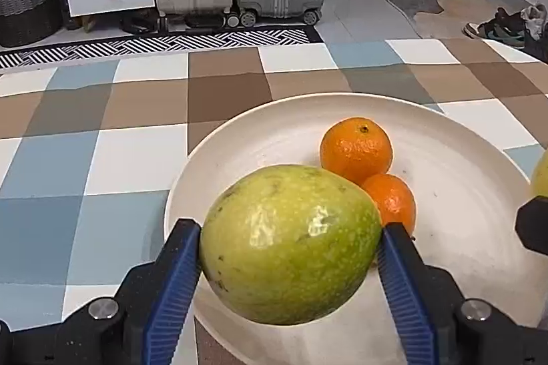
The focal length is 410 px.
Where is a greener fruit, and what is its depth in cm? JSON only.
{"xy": [291, 239], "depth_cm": 9.8}
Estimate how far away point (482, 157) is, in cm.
23.4
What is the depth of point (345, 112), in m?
0.269
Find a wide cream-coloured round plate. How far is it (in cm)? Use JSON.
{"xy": [468, 190], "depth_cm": 23.0}
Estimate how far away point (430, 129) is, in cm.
25.7
